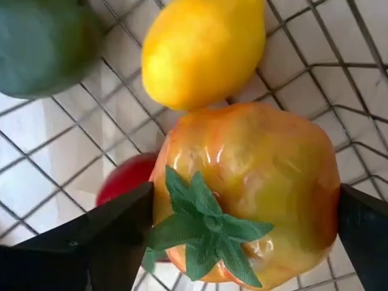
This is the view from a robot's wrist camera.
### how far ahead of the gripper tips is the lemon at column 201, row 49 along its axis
about 2.9 cm

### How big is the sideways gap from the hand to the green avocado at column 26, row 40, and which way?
left: 11.0 cm

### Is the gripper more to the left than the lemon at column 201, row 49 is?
no

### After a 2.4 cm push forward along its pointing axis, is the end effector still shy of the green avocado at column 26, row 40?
yes

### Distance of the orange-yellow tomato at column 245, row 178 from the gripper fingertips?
about 2.7 cm

